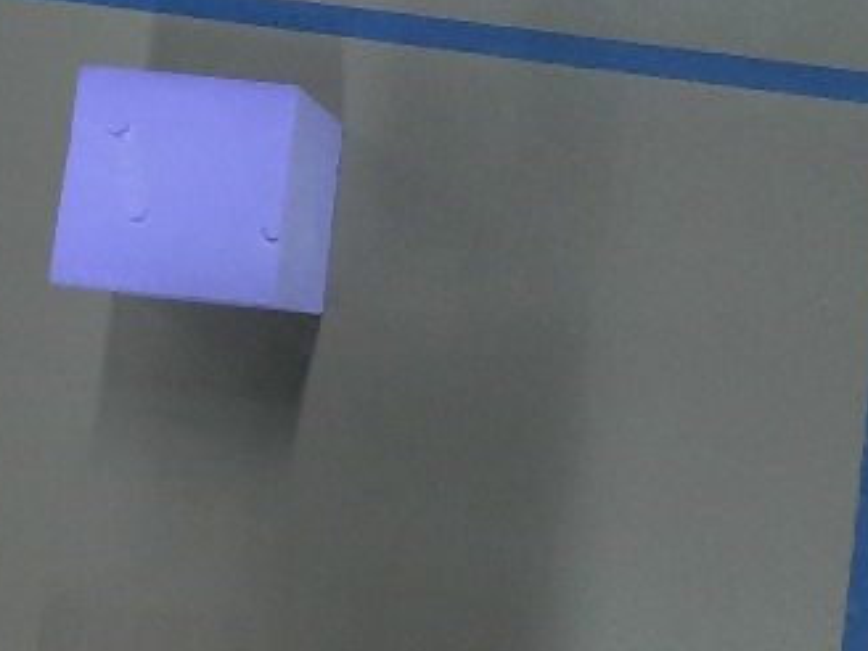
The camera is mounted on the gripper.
Can I get the width of the purple block at pixel column 197, row 194? Answer: 3.1 inches
Checking: how far is the purple block at pixel column 197, row 194 from my camera right now? Answer: 13.0 inches
